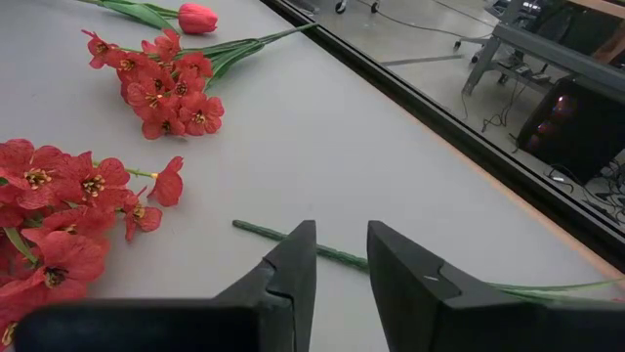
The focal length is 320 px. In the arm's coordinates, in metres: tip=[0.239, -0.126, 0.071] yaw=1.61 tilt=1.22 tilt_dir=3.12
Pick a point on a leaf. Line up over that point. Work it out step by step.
Leaf: at (14, 236)
Going straight down, the gripper lands at: (312, 329)
Gap right in the picture ≈ -0.134 m
Gap up in the picture ≈ 0.013 m
Picture right, in the arm's axes = (cos(yaw), sin(yaw)) = (cos(1.61), sin(1.61)) = (-0.039, 0.999)
Picture up, in the arm's axes = (-sin(yaw), cos(yaw)) = (-0.999, -0.039)
Move = gap right × picture right + gap up × picture up = -0.134 × (-0.039, 0.999) + 0.013 × (-0.999, -0.039) = (-0.008, -0.134) m
New position = tip + move = (0.239, -0.126) + (-0.008, -0.134) = (0.231, -0.260) m
Distance to move = √((-0.008)² + (-0.134)²) = 0.134 m
Already lined up (within 0.02 m)? 0.134 ≥ 0.02, so no
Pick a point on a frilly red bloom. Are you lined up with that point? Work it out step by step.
Frilly red bloom: at (168, 186)
Going straight down, the gripper lands at: (312, 329)
Gap right in the picture ≈ -0.092 m
Gap up in the picture ≈ 0.072 m
Picture right, in the arm's axes = (cos(yaw), sin(yaw)) = (cos(1.61), sin(1.61)) = (-0.039, 0.999)
Picture up, in the arm's axes = (-sin(yaw), cos(yaw)) = (-0.999, -0.039)
Move = gap right × picture right + gap up × picture up = -0.092 × (-0.039, 0.999) + 0.072 × (-0.999, -0.039) = (-0.068, -0.095) m
New position = tip + move = (0.239, -0.126) + (-0.068, -0.095) = (0.171, -0.221) m
Distance to move = √((-0.068)² + (-0.095)²) = 0.117 m
Lined up (within 0.02 m)? 0.117 ≥ 0.02, so no
